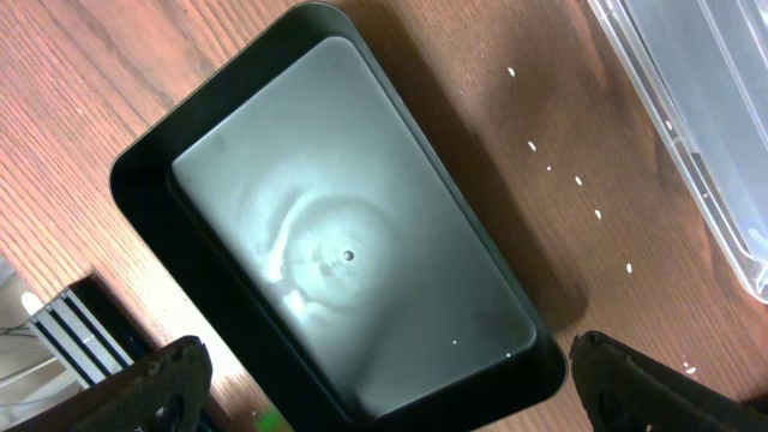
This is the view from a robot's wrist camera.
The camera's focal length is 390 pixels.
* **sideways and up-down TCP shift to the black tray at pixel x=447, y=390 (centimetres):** right 4.5; down 17.1
